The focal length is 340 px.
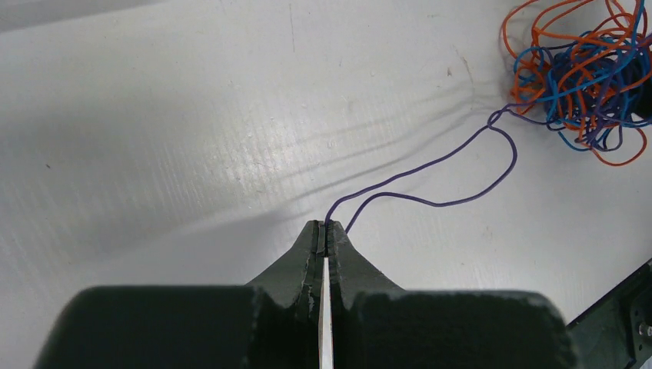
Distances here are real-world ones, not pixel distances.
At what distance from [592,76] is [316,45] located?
18.9 centimetres

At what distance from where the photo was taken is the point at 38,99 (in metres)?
0.129

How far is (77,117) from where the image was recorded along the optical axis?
13.5 cm

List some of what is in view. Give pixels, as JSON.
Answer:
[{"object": "doubled purple wire", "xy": [435, 161]}]

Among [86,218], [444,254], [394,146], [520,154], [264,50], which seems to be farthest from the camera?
[520,154]

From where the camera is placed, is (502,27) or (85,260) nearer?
(85,260)

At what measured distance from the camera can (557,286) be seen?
277 millimetres

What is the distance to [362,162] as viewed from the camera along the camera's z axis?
192 millimetres

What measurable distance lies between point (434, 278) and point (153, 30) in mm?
210

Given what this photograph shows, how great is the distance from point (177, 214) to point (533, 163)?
0.250 m

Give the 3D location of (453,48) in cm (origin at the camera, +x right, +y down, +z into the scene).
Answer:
(7.9, -9.1, 21.5)

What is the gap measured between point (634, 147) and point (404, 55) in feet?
0.906

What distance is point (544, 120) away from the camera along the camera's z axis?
25.6 centimetres

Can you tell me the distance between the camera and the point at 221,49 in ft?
0.513

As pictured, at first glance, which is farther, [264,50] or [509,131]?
[509,131]

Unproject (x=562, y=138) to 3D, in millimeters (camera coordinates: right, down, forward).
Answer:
(187, -40, 266)

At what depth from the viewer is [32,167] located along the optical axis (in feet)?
0.426

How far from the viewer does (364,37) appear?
0.187 metres
